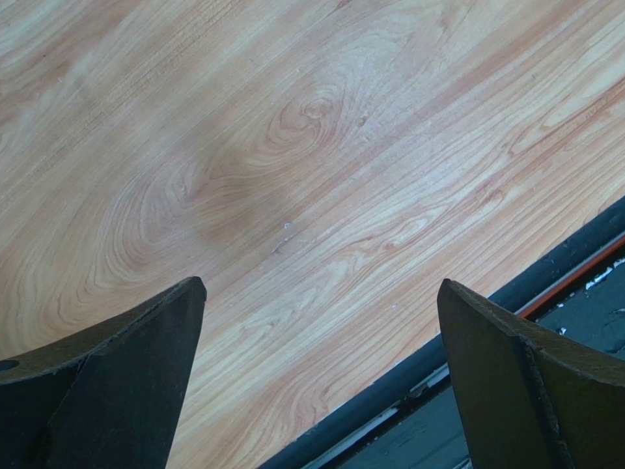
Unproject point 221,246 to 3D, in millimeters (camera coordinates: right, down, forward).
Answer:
(-53, 7, 248)

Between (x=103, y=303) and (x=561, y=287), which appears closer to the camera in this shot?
(x=103, y=303)

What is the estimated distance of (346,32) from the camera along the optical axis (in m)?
0.223

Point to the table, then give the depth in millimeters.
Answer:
(194, 147), 231 millimeters

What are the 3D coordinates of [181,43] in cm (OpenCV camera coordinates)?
(-6.7, -9.7, 21.6)

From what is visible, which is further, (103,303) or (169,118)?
(103,303)

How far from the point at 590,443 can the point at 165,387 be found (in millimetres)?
98

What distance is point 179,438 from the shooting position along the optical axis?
28.2 cm

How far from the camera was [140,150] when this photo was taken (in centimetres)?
22.8

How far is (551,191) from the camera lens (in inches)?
10.37

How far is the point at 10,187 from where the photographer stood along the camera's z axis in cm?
22.6

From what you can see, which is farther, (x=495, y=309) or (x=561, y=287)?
(x=561, y=287)

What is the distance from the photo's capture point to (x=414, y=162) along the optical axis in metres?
0.248

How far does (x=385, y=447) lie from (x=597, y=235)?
0.697ft

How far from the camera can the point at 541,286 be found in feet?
0.955

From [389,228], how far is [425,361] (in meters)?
0.107

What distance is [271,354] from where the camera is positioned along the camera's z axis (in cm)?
27.3

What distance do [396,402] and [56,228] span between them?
0.822 feet
